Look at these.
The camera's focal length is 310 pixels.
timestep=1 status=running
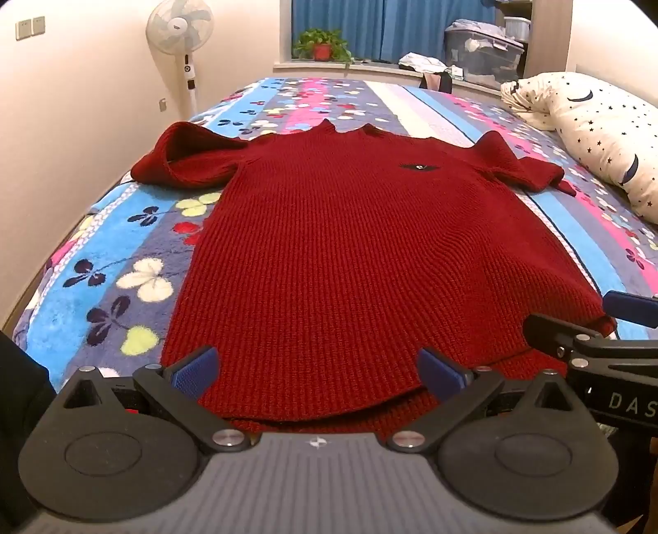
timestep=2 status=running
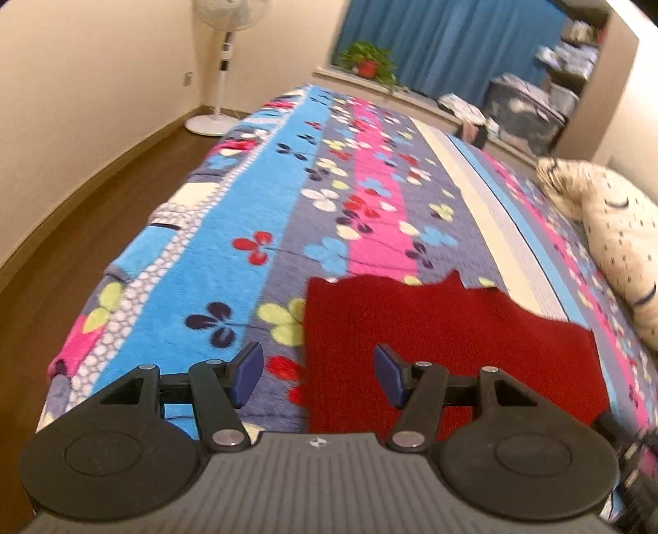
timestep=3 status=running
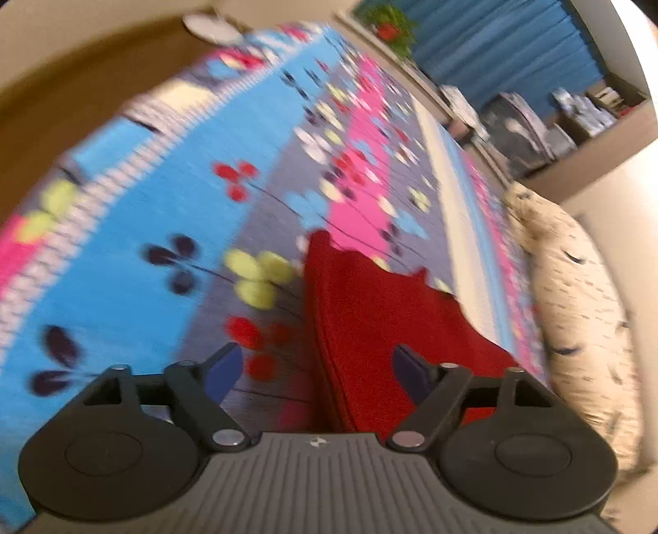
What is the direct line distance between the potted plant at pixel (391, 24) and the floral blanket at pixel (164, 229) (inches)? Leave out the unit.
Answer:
85.4
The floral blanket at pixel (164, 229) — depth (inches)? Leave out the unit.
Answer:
9.3
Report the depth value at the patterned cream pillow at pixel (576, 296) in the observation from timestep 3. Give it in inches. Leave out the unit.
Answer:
38.4
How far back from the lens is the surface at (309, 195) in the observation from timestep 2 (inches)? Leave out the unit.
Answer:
20.9
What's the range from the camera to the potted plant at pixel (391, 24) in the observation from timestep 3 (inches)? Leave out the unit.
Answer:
59.5
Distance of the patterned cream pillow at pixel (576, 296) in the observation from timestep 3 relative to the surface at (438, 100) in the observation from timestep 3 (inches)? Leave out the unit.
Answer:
60.6
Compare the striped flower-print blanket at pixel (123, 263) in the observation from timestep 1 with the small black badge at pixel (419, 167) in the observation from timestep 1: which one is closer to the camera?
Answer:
striped flower-print blanket
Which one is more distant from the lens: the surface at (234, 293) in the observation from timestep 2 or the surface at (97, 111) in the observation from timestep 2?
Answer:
surface at (97, 111) in the observation from timestep 2
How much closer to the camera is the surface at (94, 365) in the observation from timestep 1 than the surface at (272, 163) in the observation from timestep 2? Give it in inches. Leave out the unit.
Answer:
14.0
